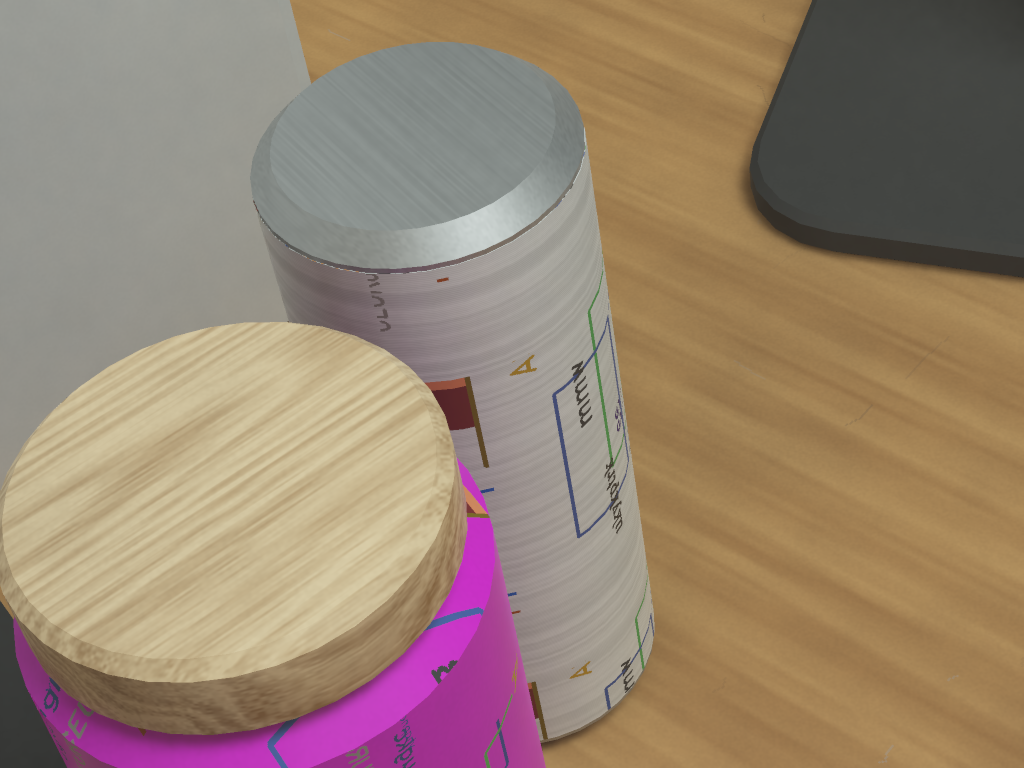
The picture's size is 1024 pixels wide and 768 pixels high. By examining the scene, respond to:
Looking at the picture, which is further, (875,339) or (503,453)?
(875,339)

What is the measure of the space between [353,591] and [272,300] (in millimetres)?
244

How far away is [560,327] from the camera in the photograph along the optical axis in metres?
0.34

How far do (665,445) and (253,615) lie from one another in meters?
0.21

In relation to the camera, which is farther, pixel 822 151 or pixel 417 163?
pixel 822 151

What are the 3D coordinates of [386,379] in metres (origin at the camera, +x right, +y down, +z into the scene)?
(-0.017, -0.001, 0.282)

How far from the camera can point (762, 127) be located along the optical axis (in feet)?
1.69

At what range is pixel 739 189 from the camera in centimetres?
51.3

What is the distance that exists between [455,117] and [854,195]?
0.18 m

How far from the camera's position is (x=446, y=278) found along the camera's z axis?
0.32m

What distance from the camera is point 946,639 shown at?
416 mm

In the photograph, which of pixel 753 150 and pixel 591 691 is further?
pixel 753 150

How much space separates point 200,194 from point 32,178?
4.2cm

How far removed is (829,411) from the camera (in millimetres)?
461

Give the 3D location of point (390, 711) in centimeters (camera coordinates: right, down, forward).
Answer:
(-1.5, 4.1, 26.9)

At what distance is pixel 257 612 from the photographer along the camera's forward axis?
258mm

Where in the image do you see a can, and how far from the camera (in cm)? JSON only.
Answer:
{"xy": [492, 313], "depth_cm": 32.7}

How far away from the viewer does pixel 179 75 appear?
444mm
